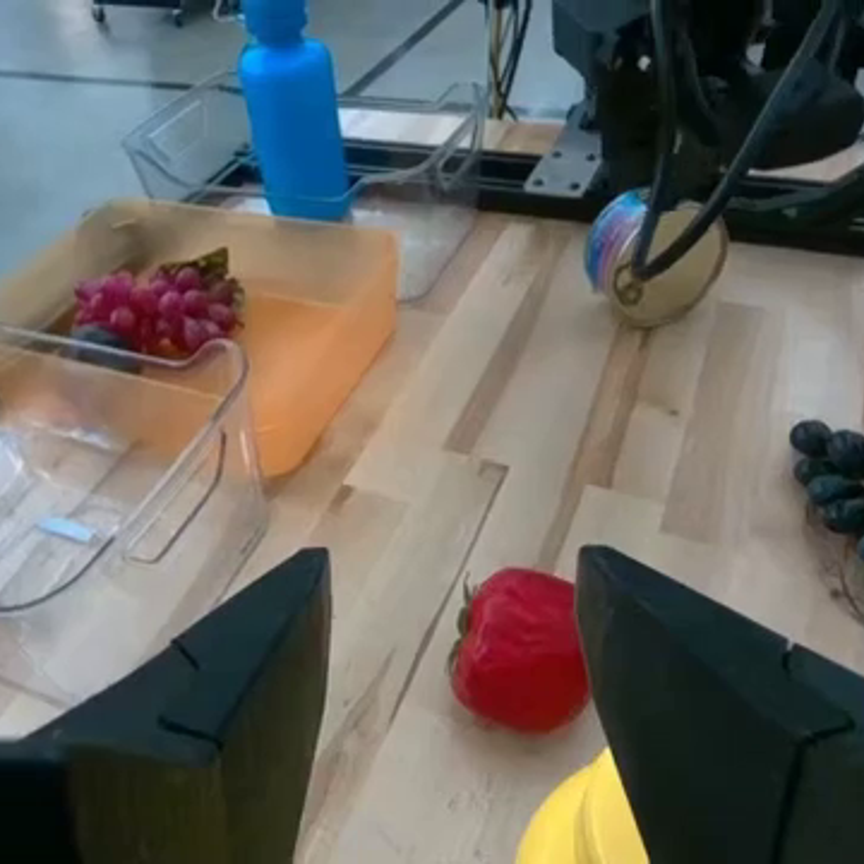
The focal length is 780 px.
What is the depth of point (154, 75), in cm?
359.6
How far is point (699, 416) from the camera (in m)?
0.47
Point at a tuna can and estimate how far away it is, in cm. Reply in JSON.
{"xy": [651, 301], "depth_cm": 51.3}
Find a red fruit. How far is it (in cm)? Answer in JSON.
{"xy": [517, 658], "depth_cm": 30.6}
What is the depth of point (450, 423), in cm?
48.4
